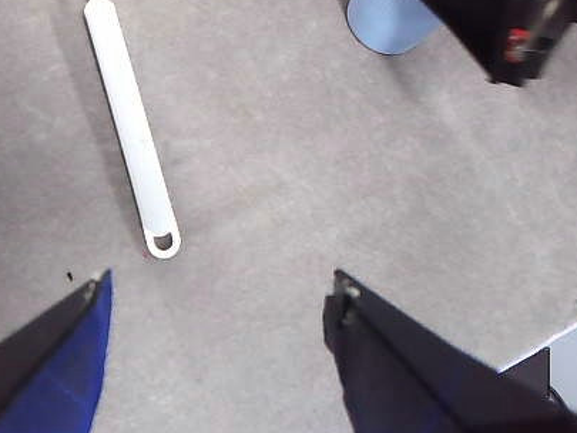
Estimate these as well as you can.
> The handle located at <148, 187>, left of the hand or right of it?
Left, as far as I can tell.
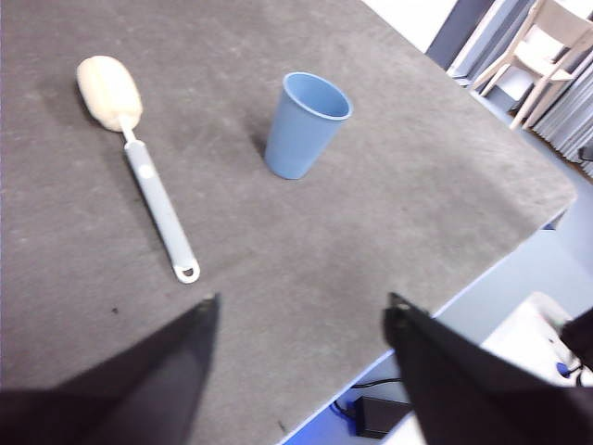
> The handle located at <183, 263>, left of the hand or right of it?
Left, as far as I can tell.
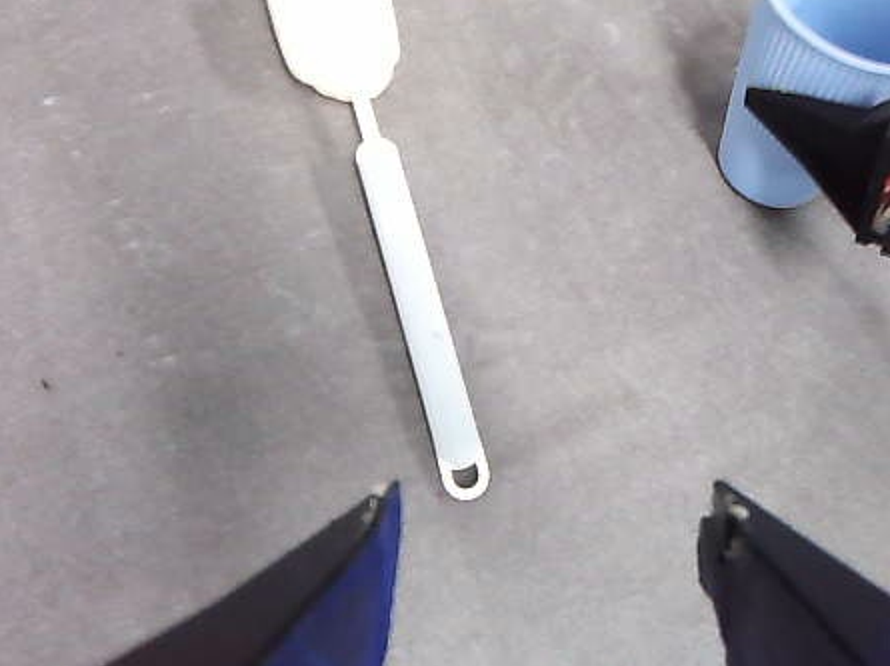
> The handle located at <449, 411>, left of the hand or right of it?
Left, as far as I can tell.
